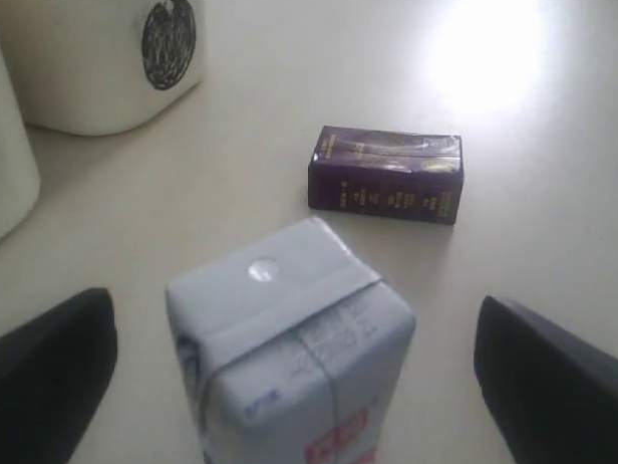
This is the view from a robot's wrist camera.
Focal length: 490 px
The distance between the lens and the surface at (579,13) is 0.517 metres.
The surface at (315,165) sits 0.279 metres from the camera.
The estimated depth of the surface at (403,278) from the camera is 0.249 metres.
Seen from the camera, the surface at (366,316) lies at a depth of 0.106 metres.
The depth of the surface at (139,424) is 0.198 metres.
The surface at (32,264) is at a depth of 0.268 metres.
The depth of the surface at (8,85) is 0.261 metres.
